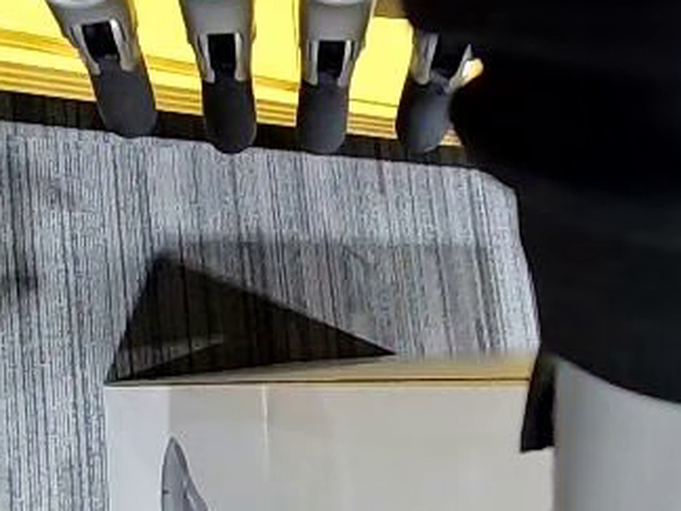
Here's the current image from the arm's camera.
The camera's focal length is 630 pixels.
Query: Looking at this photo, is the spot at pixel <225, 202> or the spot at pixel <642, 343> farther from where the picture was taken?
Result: the spot at pixel <225, 202>
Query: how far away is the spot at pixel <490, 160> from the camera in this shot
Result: 2.8 inches
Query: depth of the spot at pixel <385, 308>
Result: 30.6 inches
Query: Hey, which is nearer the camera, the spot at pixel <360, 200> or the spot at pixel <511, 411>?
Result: the spot at pixel <511, 411>
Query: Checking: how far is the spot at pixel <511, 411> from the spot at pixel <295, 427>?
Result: 4.9 inches
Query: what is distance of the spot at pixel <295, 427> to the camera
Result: 11.2 inches
